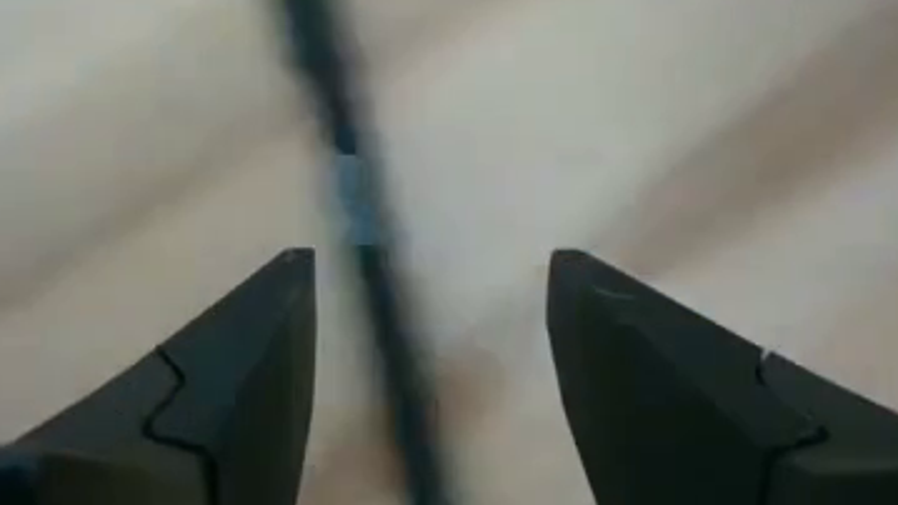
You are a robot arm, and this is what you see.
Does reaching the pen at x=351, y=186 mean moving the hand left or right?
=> In this image, the pen at x=351, y=186 sits on the gripper's left.
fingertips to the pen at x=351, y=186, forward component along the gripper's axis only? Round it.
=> Looking down the gripper's axis, the fingertips are behind the pen at x=351, y=186 by 5 centimeters.
